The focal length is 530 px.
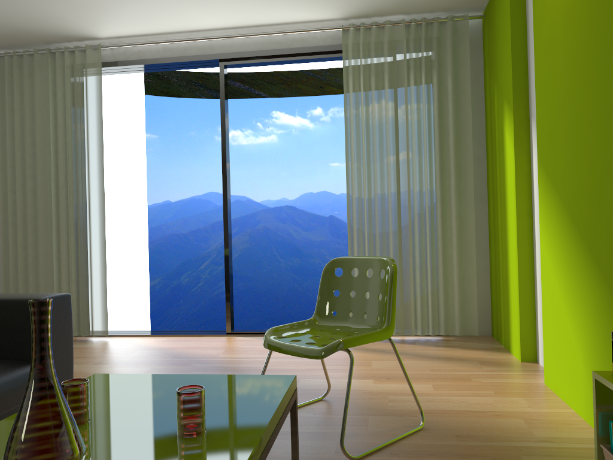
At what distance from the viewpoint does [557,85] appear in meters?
2.62

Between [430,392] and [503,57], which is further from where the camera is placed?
[503,57]

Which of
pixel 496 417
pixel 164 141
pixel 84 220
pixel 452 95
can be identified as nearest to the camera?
pixel 496 417

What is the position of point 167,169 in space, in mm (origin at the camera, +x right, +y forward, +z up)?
(-2763, 10540, 1194)

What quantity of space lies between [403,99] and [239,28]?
1523mm

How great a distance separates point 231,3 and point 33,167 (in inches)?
92.5

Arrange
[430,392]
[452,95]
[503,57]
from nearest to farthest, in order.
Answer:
[430,392] → [503,57] → [452,95]

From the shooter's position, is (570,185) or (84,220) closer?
(570,185)

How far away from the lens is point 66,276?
473 cm

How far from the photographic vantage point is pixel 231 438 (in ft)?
4.54

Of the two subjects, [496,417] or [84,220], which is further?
[84,220]

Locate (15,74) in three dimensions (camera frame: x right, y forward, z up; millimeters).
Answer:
(-2616, 4779, 1398)

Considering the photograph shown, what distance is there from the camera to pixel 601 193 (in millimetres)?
2140

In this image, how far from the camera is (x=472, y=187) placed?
4231mm

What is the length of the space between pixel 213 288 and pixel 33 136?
6.34 meters

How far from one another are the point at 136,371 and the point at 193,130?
787 centimetres

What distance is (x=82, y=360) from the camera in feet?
12.6

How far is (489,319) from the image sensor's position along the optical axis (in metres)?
4.35

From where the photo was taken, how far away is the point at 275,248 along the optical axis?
10.8m

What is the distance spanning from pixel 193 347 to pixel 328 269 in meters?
1.97

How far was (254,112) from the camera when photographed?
10.9m

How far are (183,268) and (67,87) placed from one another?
247 inches

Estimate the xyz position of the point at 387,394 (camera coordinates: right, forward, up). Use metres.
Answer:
(0.43, 2.86, -0.88)
